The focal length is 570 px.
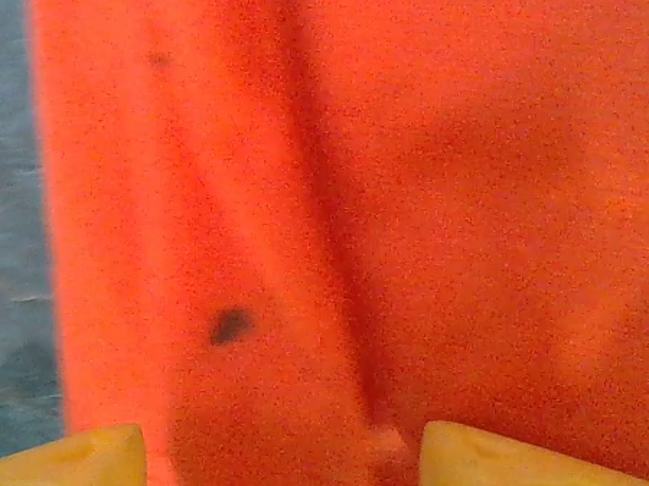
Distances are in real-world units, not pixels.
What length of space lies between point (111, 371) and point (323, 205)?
0.08 metres

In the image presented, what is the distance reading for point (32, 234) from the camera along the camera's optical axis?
153 millimetres

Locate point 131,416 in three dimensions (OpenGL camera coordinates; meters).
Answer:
(-0.048, -0.043, -0.137)

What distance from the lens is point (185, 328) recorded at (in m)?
0.12

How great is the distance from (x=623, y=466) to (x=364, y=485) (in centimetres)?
4.5

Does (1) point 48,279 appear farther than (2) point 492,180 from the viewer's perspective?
Yes

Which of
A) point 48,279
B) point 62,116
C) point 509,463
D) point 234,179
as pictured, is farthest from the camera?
point 48,279

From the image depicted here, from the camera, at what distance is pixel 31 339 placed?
0.17 meters

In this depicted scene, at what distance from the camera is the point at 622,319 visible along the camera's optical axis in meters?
0.08

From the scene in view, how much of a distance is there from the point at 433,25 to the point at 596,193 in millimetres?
33

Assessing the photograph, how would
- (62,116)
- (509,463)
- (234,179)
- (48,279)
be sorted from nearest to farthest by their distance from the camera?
(509,463)
(234,179)
(62,116)
(48,279)

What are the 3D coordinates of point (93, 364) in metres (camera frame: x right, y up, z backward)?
(-0.061, -0.032, -0.143)

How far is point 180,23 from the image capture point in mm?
103

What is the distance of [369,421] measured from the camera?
4.17 inches

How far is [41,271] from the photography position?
157 mm

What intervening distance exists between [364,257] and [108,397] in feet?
0.28

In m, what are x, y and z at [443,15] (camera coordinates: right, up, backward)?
(0.017, 0.033, -0.082)

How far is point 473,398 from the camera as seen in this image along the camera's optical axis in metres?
0.10

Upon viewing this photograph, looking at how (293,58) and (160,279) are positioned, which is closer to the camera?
(293,58)

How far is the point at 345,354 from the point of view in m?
0.10

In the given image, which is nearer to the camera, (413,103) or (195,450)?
(413,103)

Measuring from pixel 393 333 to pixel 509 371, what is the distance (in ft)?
0.06
